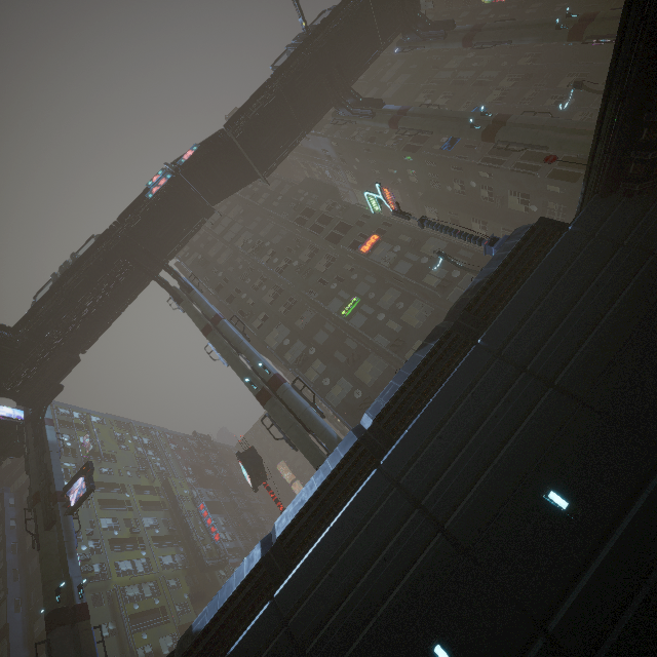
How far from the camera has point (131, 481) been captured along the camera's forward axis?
49.5 meters

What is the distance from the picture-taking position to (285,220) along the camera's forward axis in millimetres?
38531

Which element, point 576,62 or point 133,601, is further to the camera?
point 133,601

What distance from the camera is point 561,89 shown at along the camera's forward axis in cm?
3080

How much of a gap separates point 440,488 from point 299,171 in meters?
57.6

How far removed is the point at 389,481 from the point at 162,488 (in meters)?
54.1

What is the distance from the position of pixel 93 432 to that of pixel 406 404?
58.3m

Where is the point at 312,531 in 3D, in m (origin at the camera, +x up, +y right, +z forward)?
(-7.92, -0.62, 12.83)

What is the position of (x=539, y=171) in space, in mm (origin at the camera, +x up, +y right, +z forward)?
(12540, 16898, 26312)

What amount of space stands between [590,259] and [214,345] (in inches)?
920

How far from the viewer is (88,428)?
52750 millimetres

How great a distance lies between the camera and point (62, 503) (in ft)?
82.7

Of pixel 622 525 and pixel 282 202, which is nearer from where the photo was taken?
pixel 622 525

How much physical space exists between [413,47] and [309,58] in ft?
40.3

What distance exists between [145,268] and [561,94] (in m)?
42.6

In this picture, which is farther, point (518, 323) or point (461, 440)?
point (518, 323)

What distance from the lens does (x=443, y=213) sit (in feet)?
117

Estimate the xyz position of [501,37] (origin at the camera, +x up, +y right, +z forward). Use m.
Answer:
(24.65, 14.65, 27.83)

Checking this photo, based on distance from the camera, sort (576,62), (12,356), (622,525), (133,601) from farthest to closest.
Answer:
(133,601) > (576,62) > (12,356) > (622,525)

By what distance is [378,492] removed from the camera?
1178cm

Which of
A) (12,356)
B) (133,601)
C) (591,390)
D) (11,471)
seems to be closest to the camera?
(591,390)

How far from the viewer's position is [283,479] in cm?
7538

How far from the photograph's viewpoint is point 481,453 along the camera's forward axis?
11.0 m
